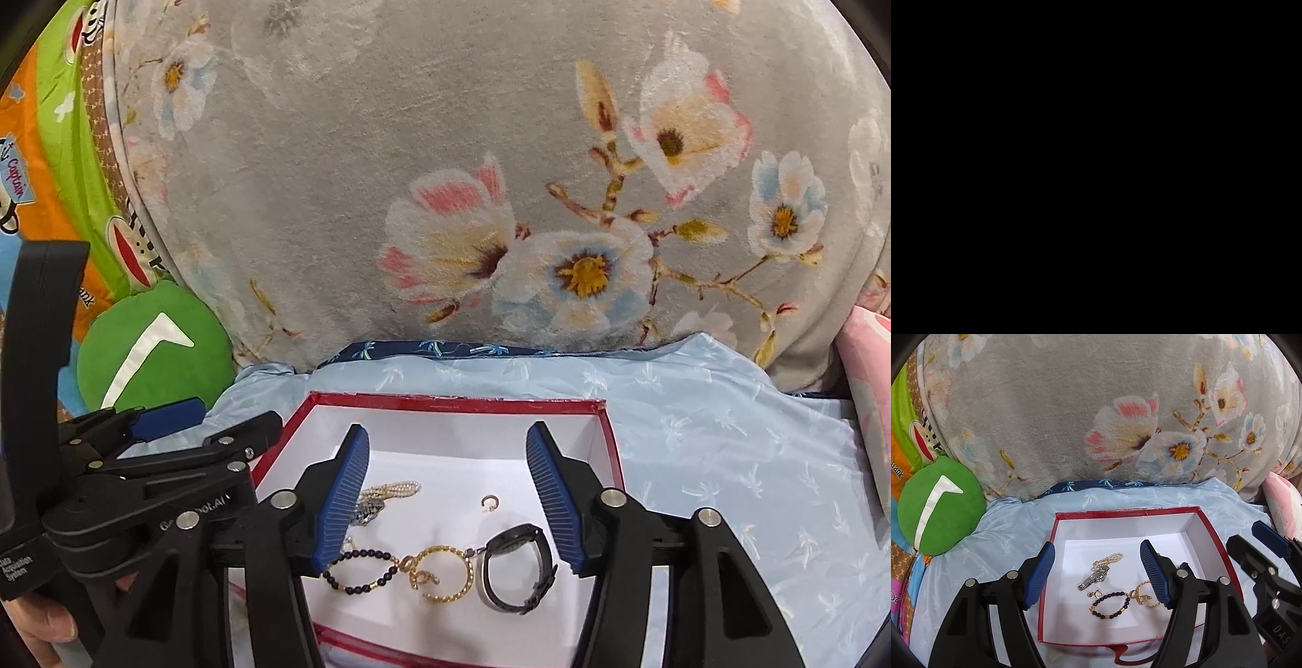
> Distance of pixel column 1067, row 399 from the lens in cm? A rough figure will do. Reply in plain English.
28cm, roughly.
> the depth at the shallow red-rimmed box at pixel column 1210, row 529 in cm? A rough figure will do. Reply in plain English.
The camera is 27cm from the shallow red-rimmed box at pixel column 1210, row 529.
> Tell me the distance between the camera and the silver metal watch at pixel column 1095, row 577. Give it in cm. A rough figure will do. Reply in plain English.
29cm.
> I want the one farther from the camera, pixel column 1191, row 458 or pixel column 1103, row 405. Reply in plain English.
It would be pixel column 1191, row 458.
> How far does the camera sit from the plush grey floral blanket at pixel column 1057, row 411 in cm? A rough figure will do. Reply in plain English.
I'd say 30cm.
> the depth at pixel column 1020, row 407 in cm? A rough figure will do. Reply in plain English.
Close to 28cm.
> Give me the range from the camera to pixel column 1129, row 417. Give it in cm. A rough figure will do. Reply in plain English.
Close to 31cm.
